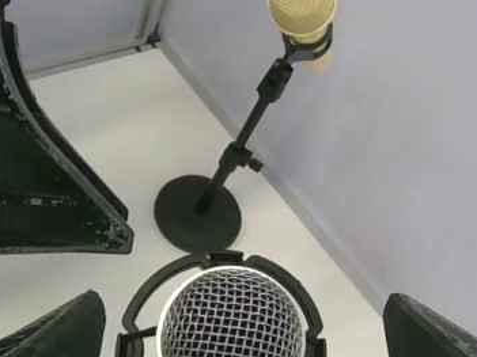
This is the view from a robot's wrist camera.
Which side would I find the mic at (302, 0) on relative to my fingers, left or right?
Right.
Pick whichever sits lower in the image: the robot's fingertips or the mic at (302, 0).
The robot's fingertips.
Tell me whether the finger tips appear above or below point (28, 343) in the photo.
Above.
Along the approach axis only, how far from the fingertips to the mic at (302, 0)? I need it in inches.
Around 10.6 inches.
